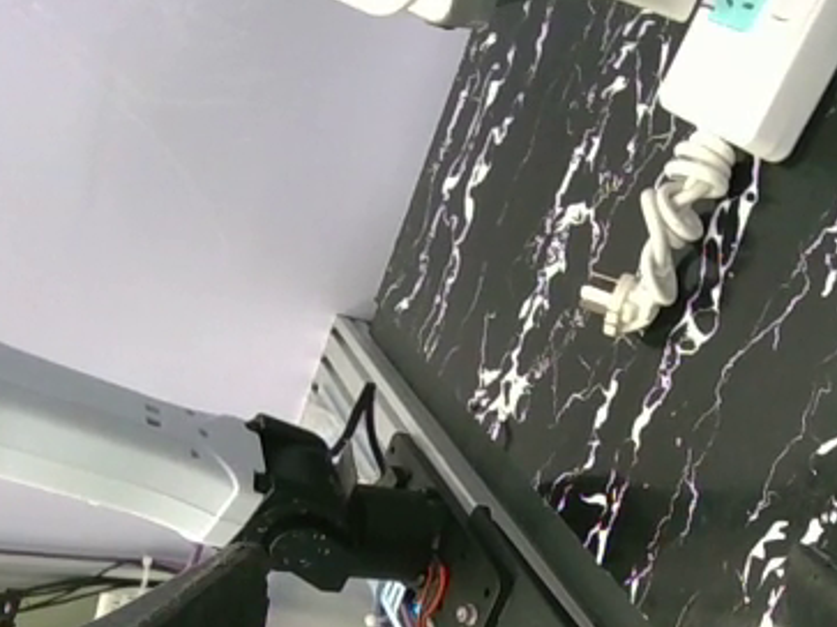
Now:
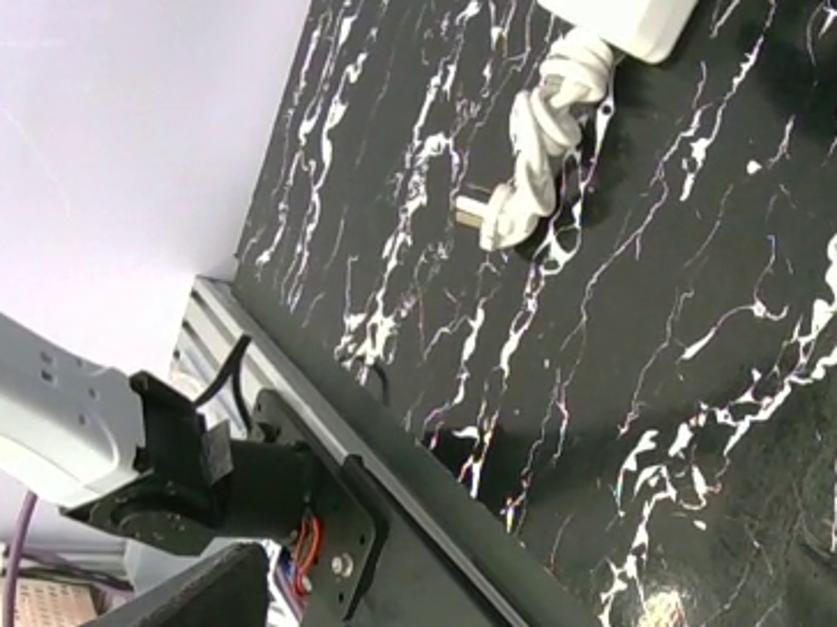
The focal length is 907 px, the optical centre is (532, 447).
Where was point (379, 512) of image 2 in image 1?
[505, 567]
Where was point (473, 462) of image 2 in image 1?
[600, 529]
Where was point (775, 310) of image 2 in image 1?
out of view
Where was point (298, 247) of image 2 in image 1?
[437, 298]
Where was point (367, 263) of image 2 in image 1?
[504, 322]
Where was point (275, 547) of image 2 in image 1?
[399, 587]
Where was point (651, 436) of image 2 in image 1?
[781, 527]
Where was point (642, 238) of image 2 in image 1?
[780, 329]
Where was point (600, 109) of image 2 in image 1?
[743, 197]
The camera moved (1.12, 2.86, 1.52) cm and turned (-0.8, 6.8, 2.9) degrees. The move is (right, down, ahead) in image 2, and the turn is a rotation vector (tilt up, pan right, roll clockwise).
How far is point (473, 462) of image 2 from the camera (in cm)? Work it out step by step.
Same point in image 1: (600, 529)
Lens distortion: small
Without the rotation = (600, 529) rotated by (0.8, -6.8, -2.9) degrees = (496, 515)
Parallax in y = 515 − 462 = 53 px
Pixels from centre = 515 − 447 = 68 px
Depth = (focal length × move down − pixels from centre × move ahead) ÷ parallax = (907 × 2.86 − 68 × 1.52) ÷ 53 = (2594.02 − 103.36) ÷ 53 = 2490.66 ÷ 53 = 47.0 cm
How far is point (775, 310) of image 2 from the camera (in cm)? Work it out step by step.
Same point in image 1: out of view, so can't triangulate
Depth ≈ 33.9 cm
